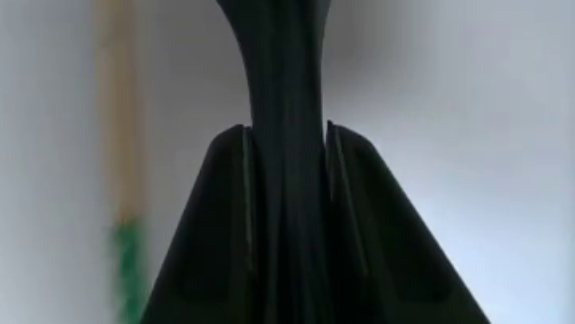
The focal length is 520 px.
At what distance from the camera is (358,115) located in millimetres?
256

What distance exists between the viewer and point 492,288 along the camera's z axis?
10.27 inches

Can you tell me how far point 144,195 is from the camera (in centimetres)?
25.8

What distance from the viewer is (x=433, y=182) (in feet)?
0.856

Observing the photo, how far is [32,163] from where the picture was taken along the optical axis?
25.2cm

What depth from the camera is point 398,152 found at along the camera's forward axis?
260 mm

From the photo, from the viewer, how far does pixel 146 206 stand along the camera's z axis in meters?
0.259

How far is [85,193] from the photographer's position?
0.246 m

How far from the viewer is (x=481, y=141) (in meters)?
0.254
